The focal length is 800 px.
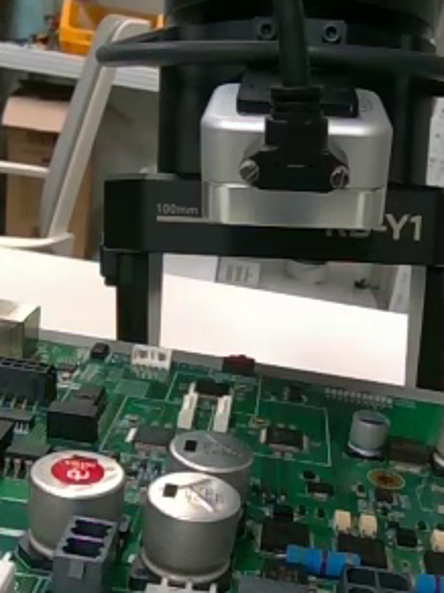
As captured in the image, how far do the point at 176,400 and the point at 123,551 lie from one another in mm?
80

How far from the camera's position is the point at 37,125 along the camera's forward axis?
237.7cm

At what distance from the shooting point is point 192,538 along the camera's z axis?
146 mm

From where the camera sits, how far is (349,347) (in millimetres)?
733

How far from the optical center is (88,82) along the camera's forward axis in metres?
1.114

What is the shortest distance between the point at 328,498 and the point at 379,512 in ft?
0.043

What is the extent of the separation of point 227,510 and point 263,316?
0.636 meters

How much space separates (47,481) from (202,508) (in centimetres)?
3.0

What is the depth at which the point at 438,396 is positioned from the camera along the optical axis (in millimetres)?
265

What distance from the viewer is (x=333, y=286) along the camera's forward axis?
111.40 inches

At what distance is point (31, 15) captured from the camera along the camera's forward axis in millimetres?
2485

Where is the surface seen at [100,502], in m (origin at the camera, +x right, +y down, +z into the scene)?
(-0.023, 0.039, 0.149)

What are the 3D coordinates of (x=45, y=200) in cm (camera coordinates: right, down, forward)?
(-25.8, -13.7, 123.4)

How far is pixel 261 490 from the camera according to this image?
0.190 m

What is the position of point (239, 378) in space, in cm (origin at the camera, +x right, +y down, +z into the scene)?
(0.6, 2.7, 25.7)

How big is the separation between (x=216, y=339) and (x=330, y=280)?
7.097 ft

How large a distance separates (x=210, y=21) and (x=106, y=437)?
5.55 inches

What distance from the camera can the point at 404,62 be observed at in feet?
0.787
